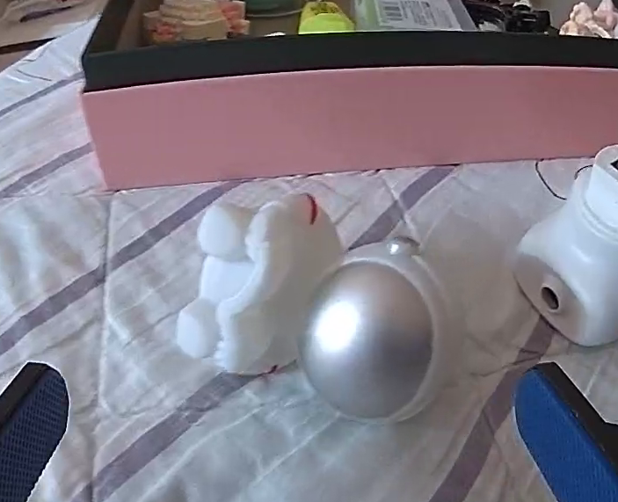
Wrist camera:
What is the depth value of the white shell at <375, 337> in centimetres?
Approx. 11.7 centimeters
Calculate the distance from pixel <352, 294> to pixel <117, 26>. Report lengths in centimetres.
Approx. 16.7 centimeters
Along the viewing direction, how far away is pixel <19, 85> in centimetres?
Approx. 26.3 centimeters
